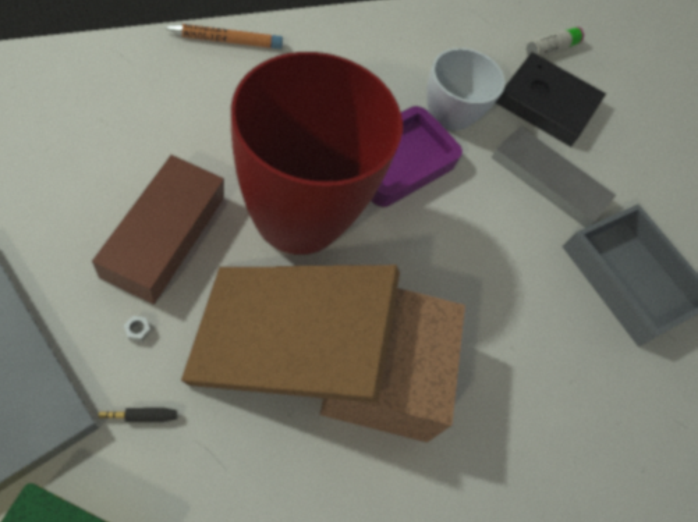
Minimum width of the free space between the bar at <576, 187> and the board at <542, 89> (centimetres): 2
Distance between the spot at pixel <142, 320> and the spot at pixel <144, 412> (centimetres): 5
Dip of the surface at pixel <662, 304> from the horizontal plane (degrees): 0
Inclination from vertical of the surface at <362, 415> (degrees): 0
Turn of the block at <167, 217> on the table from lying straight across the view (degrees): 67
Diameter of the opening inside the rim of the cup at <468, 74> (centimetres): 5
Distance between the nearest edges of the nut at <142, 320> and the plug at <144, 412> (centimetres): 4
